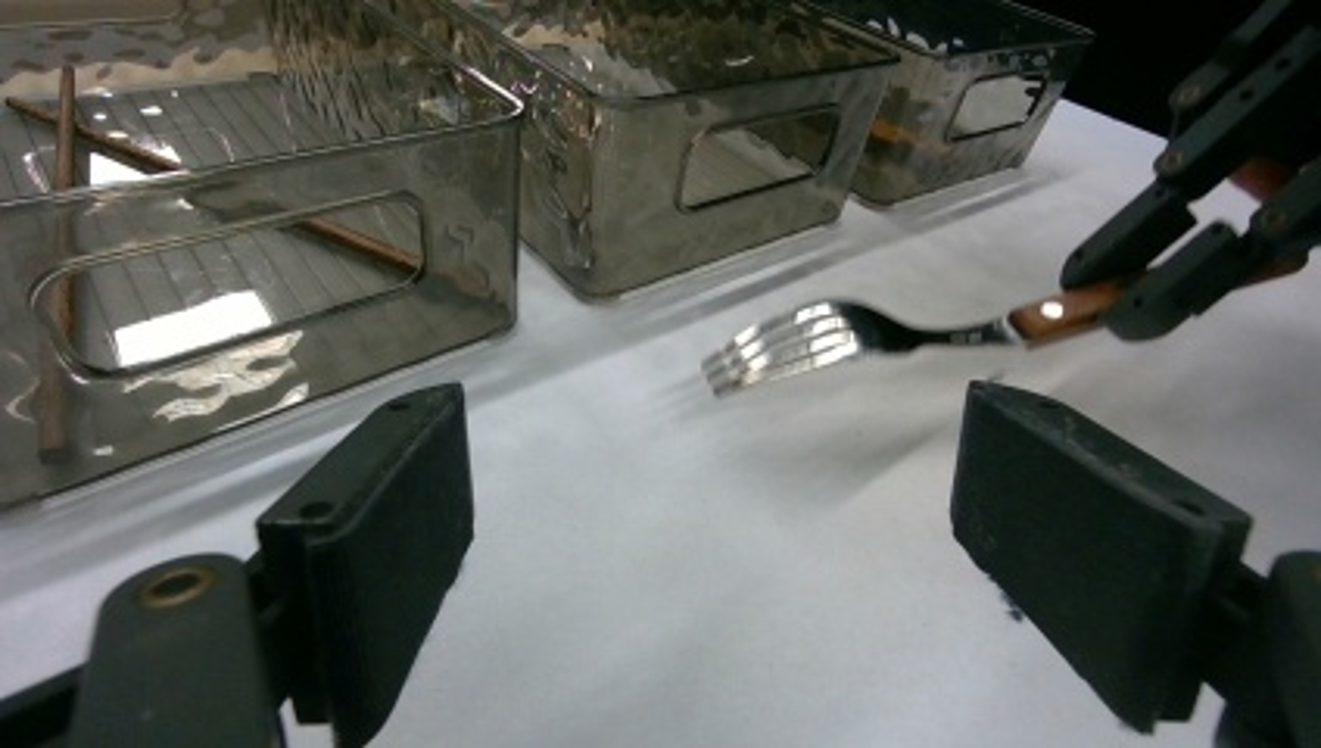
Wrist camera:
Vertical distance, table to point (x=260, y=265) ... 0.000 meters
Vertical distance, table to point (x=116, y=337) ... 0.000 meters
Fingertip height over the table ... 0.072 meters
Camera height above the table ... 0.151 meters
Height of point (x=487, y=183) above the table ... 0.058 meters
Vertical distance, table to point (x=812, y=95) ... 0.069 meters
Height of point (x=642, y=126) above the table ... 0.068 meters
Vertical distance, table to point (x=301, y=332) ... 0.028 meters
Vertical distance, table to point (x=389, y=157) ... 0.072 meters
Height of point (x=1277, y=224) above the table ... 0.083 meters
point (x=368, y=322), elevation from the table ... 0.025 meters
